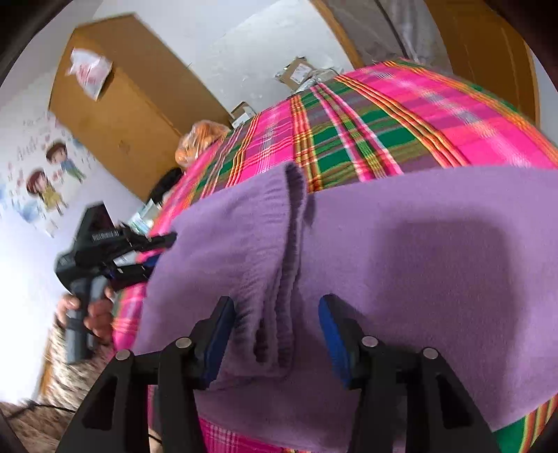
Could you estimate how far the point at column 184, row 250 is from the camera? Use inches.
8.1

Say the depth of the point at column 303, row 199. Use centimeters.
16.3

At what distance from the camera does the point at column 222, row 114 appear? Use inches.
51.2

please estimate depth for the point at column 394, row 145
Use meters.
0.177

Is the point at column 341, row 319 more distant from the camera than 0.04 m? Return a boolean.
True

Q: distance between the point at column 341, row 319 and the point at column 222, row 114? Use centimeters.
160.8

